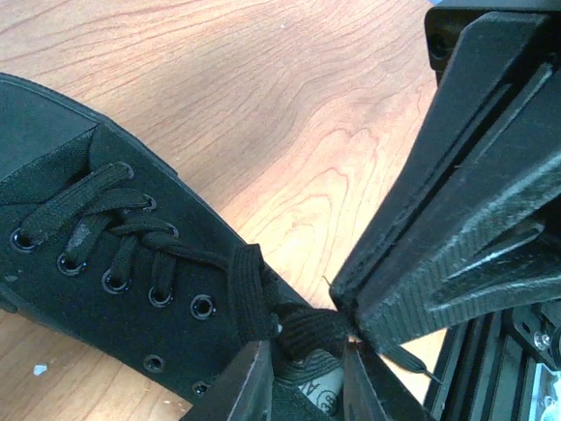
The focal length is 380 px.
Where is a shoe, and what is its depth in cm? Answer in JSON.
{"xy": [117, 258], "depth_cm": 13.7}
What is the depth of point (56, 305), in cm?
13.3
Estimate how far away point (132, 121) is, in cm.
21.4
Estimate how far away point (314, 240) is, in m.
0.249
